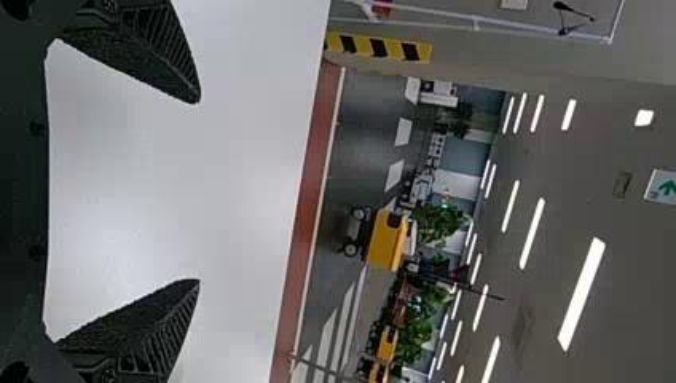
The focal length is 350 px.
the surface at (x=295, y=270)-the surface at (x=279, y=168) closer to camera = The surface at (x=279, y=168)
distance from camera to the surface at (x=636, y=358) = 2.59 m
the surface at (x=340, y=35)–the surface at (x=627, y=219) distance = 3.11 m
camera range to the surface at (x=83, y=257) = 0.25 m
